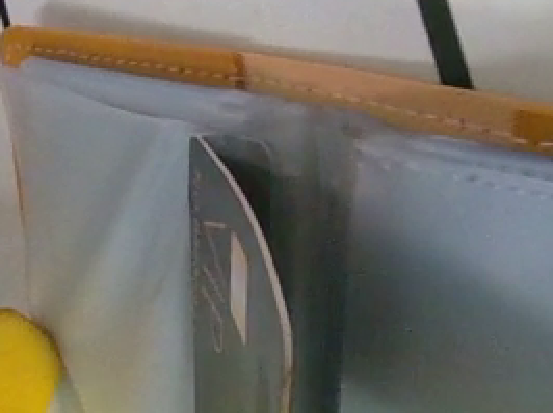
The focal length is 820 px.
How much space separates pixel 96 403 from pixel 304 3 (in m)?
0.09

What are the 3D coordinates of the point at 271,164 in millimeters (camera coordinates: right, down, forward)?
(-1, -5, 104)

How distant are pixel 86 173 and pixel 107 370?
0.118 feet

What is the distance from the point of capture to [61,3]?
0.15 metres

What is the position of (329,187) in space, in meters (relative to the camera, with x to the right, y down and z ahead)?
(0.006, -0.002, 0.098)

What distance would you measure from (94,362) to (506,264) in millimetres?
88

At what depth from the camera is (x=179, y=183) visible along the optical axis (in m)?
0.12

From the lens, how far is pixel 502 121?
84mm

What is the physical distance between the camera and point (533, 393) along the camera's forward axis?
8.4 centimetres

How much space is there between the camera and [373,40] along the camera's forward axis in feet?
0.32

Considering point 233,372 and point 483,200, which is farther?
point 233,372

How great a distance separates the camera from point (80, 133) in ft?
0.43

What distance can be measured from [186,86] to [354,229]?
3.4cm

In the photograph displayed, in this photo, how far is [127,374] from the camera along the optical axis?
0.14m

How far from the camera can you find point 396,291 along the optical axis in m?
0.09

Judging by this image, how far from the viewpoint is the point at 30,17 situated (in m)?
0.16

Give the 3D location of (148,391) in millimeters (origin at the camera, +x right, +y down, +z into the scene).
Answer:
(-21, 31, 135)

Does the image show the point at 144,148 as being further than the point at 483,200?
Yes

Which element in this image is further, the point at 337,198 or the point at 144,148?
the point at 144,148
